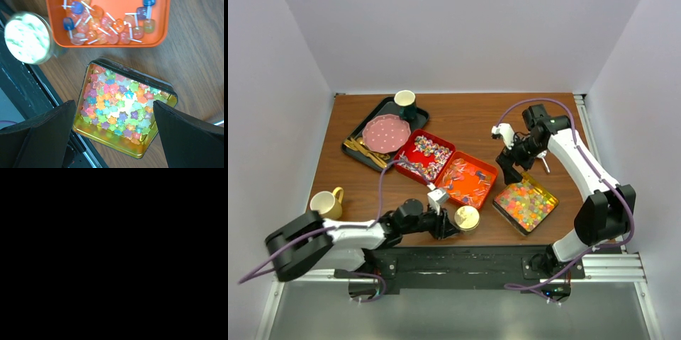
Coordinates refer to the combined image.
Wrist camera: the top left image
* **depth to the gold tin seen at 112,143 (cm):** 32
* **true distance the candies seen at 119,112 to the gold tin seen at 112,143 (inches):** 3
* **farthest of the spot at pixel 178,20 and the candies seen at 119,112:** candies seen at 119,112
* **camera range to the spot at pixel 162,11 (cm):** 23
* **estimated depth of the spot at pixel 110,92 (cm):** 30
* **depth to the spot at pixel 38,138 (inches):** 3
